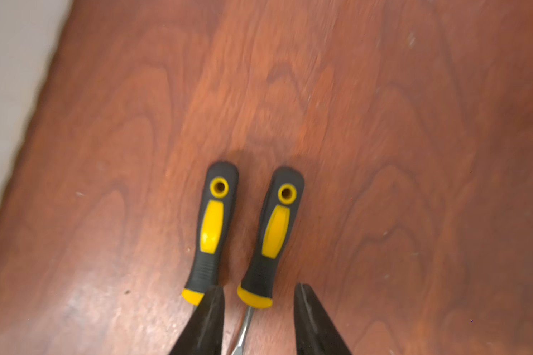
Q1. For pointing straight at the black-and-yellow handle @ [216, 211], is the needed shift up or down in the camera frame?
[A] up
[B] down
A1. [A]

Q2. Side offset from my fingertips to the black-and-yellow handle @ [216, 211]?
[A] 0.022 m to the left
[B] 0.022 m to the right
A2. [A]

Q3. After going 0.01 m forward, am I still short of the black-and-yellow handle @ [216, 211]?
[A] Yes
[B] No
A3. [A]

